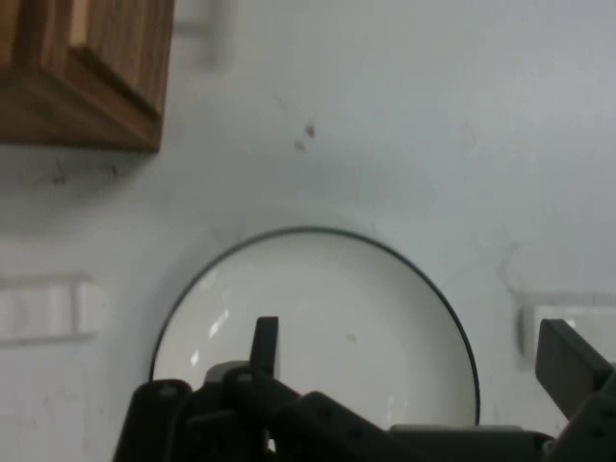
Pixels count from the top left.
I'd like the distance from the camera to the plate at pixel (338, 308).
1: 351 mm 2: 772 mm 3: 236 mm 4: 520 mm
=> 1
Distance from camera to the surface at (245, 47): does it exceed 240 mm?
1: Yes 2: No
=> 1
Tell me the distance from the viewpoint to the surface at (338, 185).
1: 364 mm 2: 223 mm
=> 1
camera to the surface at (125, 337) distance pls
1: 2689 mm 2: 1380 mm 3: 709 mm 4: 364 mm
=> 4
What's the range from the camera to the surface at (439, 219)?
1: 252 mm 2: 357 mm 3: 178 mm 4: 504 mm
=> 2
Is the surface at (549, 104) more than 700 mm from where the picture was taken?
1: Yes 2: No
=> 2
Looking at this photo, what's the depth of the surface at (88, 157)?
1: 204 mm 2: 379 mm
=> 2
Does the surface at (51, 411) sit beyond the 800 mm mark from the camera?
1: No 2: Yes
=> 1
